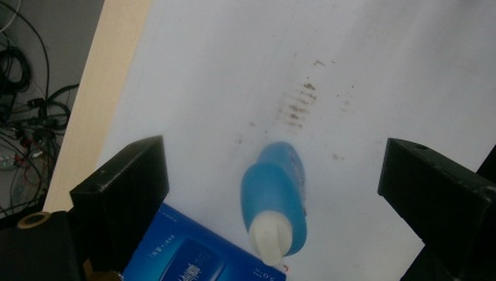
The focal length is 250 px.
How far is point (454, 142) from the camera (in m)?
0.322
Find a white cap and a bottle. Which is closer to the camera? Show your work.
White cap: pixel (270, 230), depth ≈ 18.3 cm
Bottle: pixel (273, 184), depth ≈ 21.6 cm
Compare the depths: 18.3 < 21.6
Closer: white cap
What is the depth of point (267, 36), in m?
0.352
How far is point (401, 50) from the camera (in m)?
0.321
